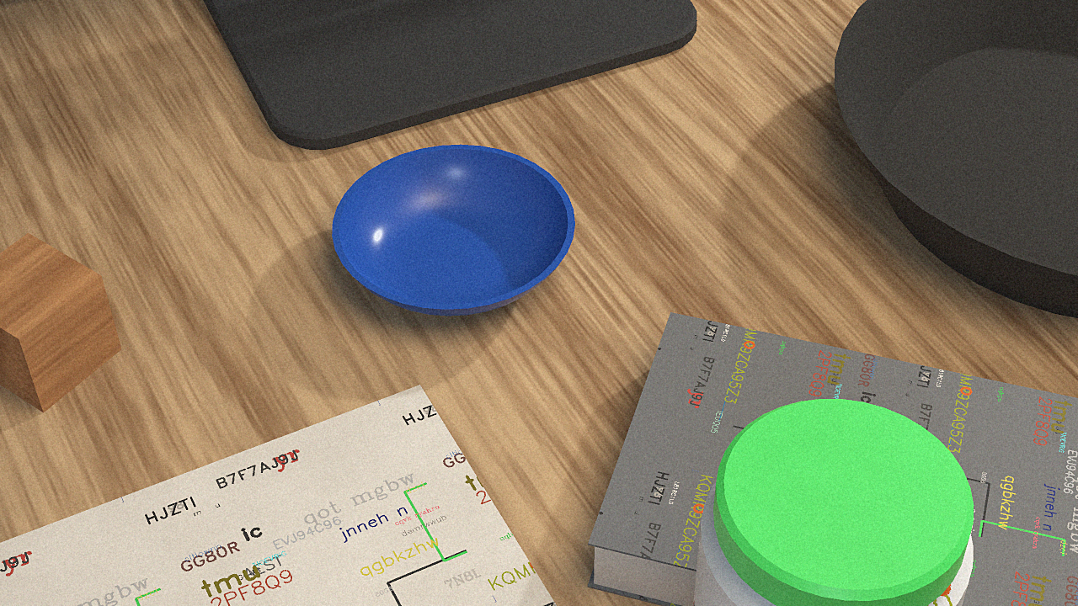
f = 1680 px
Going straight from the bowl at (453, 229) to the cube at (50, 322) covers 17.7 centimeters.
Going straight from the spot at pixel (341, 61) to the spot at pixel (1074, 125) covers 34.4 centimeters.
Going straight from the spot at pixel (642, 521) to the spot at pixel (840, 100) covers 23.1 centimeters.
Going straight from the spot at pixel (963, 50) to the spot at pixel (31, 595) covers 49.5 centimeters.
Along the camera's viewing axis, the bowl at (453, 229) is 72.9 centimeters out.
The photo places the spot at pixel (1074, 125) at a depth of 77.4 centimeters.
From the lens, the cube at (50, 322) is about 64.3 centimeters away.
